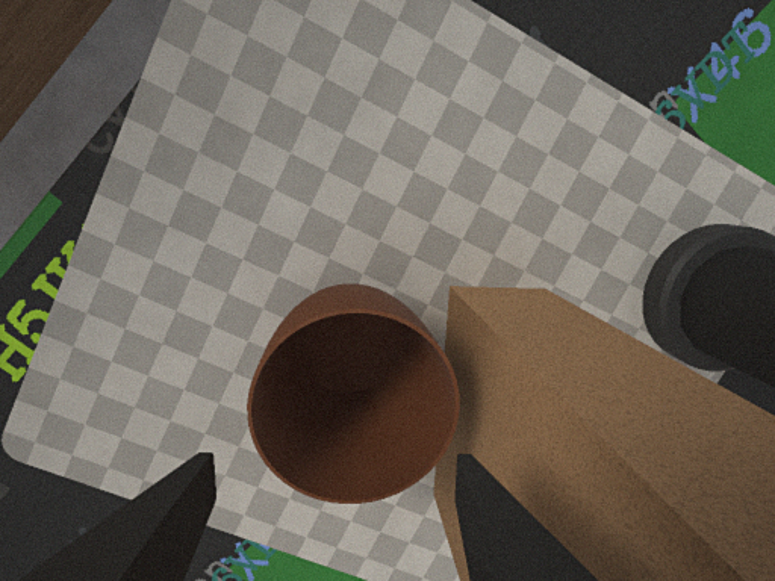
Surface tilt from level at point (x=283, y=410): 84 deg
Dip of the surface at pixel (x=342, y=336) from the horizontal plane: 0 deg
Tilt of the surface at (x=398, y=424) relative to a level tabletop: 84 deg
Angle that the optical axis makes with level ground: 76 deg
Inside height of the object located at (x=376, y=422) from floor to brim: 3.6 inches
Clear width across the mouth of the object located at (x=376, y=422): 3.3 inches
